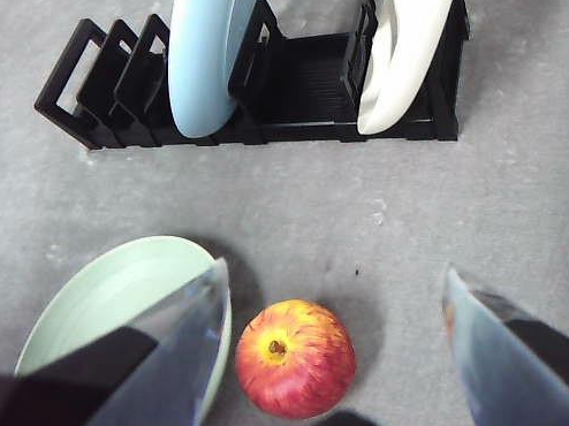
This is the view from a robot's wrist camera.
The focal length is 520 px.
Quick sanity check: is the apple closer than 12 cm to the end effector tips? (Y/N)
N
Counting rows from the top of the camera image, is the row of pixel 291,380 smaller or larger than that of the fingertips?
larger
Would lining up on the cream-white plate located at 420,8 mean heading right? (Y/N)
Y
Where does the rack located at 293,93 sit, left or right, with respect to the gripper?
left
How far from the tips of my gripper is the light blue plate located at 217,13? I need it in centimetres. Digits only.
27.2
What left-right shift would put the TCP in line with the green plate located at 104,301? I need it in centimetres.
20.2 to the left
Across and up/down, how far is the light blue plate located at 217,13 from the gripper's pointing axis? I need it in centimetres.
8.0 to the left, then 4.9 up
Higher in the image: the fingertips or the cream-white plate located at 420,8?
the cream-white plate located at 420,8
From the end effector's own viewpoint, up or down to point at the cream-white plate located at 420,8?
up
